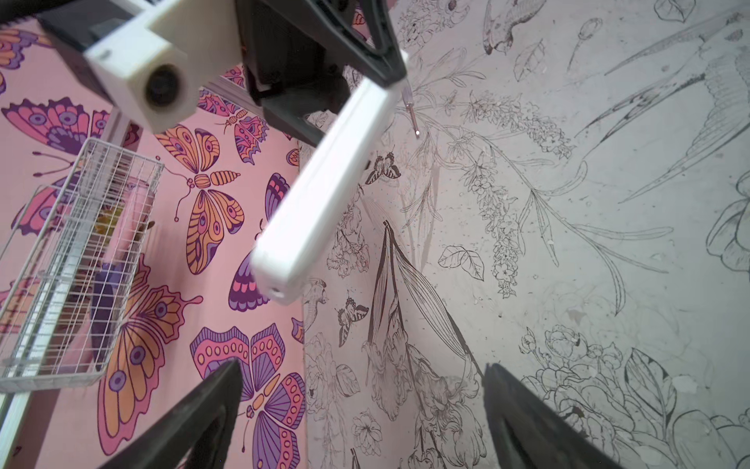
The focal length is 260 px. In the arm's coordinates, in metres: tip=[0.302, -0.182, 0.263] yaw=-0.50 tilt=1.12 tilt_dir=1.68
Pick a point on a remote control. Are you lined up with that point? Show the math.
Remote control: at (324, 190)
Where the gripper would land, going straight down: (563, 352)
Offset right in the picture ~ 0.013 m (as if seen from straight overhead; perspective puts the point's pixel left of the landing spot)
Offset up in the picture ~ 0.058 m
Picture right, in the arm's axes = (cos(yaw), sin(yaw)) = (cos(-0.50), sin(-0.50)) = (0.878, -0.479)
Picture up, in the arm's axes = (-sin(yaw), cos(yaw)) = (0.479, 0.878)
Move = offset right * picture right + offset up * picture up = 0.013 * (0.878, -0.479) + 0.058 * (0.479, 0.878) = (0.039, 0.045) m
Goal = tip + move = (0.302, -0.182) + (0.039, 0.045) = (0.341, -0.137) m
Distance to move = sqrt(0.039**2 + 0.045**2) = 0.060 m
Lined up (within 0.02 m)? 0.060 >= 0.02, so no
